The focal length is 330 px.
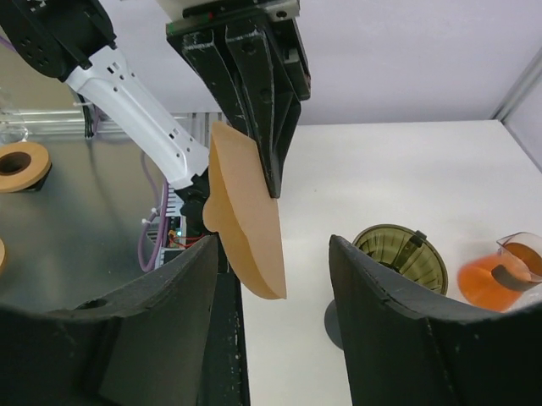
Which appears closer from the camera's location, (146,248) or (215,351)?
(215,351)

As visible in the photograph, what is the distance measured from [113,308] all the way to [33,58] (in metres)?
0.417

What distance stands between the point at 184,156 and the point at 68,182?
33.2cm

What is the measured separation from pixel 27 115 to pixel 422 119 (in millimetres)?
936

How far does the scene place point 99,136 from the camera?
71.5 cm

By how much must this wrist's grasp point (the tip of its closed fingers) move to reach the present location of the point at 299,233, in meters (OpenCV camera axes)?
(0.046, 0.036, 0.456)

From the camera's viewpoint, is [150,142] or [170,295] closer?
[170,295]

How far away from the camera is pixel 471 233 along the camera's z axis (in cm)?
63.4

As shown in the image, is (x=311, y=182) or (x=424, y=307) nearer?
(x=424, y=307)

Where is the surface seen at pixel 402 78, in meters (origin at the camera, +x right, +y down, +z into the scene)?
(0.297, -0.295, 0.765)

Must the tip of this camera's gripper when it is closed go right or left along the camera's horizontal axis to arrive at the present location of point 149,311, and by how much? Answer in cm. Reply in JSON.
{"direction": "left", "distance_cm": 2.6}

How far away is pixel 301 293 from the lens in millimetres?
538

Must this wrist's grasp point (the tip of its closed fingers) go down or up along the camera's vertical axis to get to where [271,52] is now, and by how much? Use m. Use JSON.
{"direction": "up", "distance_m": 0.111}

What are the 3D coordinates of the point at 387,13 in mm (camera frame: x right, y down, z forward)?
(221, -377, 643)

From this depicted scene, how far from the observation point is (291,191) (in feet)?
2.180

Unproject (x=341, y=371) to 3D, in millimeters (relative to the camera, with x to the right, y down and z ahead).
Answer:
(96, 239, 471)

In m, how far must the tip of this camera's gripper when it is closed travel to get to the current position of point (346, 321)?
0.050

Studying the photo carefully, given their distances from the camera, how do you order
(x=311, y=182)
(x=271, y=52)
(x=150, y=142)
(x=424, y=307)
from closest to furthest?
(x=424, y=307) → (x=271, y=52) → (x=150, y=142) → (x=311, y=182)

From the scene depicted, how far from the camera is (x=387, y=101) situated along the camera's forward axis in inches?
31.95

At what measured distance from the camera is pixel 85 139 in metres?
0.708

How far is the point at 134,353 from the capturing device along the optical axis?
0.063 meters

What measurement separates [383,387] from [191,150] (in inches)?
16.89

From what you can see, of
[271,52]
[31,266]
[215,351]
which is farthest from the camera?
[31,266]

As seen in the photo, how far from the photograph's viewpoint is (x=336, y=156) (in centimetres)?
73.4

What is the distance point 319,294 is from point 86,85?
0.439 m

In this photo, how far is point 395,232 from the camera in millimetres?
380

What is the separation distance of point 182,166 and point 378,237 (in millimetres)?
273
